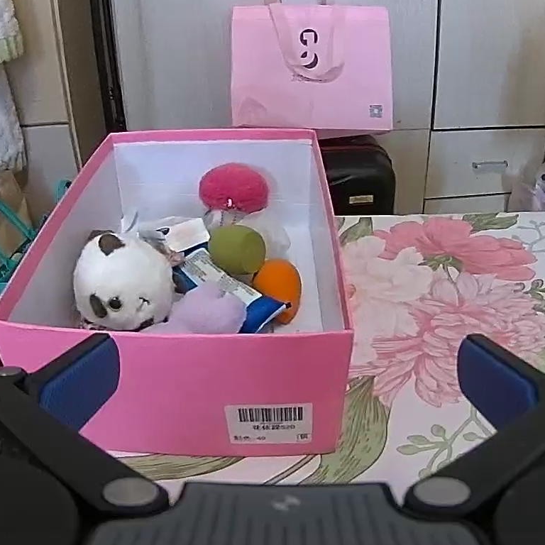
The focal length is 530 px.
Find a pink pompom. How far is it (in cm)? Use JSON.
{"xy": [235, 185], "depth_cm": 48.3}
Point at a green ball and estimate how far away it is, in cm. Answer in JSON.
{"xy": [235, 246], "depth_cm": 41.9}
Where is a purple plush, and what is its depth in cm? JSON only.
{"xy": [207, 310], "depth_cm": 35.6}
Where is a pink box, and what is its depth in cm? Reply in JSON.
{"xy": [184, 387], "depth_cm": 27.6}
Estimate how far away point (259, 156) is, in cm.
51.4
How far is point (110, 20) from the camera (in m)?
1.049
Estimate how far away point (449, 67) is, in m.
1.145
